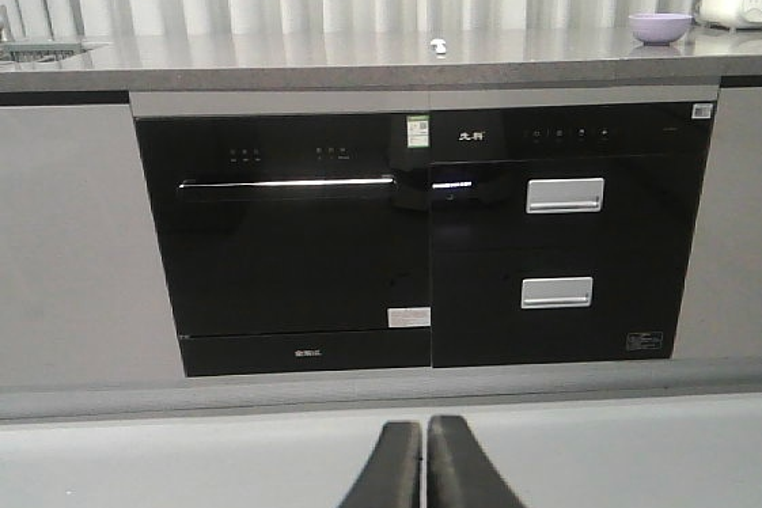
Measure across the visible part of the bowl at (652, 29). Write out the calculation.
Actual size ≈ 11.6 cm
Opposite edges: (630, 29), (687, 29)
Size in pixels = 687 - 630 = 57 px
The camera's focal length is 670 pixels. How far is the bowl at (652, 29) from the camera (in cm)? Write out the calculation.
Depth = focal length * actual size / size in pixels = 670 * 11.6 / 57 = 136.4 cm
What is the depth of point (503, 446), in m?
1.53
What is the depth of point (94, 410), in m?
1.63
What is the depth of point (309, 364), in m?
1.61
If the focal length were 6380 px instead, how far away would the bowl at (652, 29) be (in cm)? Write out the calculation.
Depth = focal length * actual size / size in pixels = 6380 * 11.6 / 57 = 1298.4 cm
